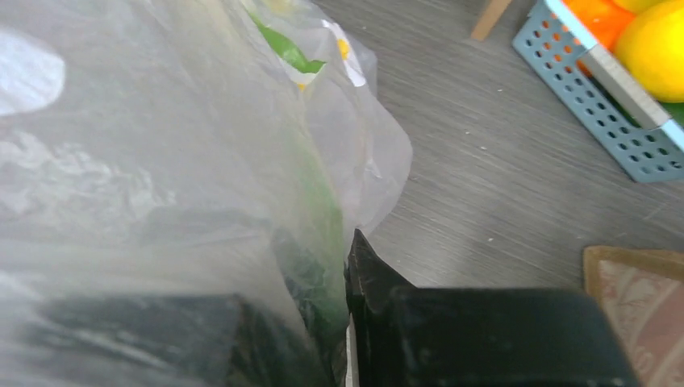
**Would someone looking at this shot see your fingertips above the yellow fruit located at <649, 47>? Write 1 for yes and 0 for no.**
0

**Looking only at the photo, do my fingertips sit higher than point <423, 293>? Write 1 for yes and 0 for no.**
1

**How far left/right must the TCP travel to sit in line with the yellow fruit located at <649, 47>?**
Right: 9.0 in

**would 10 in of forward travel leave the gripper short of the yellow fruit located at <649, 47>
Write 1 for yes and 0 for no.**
0

